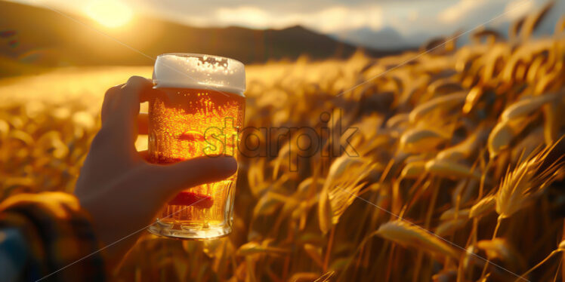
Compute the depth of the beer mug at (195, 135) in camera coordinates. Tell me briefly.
Estimated at 35.5 cm.
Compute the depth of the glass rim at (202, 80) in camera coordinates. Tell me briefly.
Estimated at 35.8 cm.
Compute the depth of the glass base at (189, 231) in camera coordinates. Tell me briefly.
Estimated at 37.5 cm.
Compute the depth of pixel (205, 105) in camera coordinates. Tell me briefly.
Estimated at 35.5 cm.
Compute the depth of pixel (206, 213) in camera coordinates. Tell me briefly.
Estimated at 38.5 cm.
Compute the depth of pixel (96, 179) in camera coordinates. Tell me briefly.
Estimated at 31.5 cm.
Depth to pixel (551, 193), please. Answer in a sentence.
That's 47.1 cm.
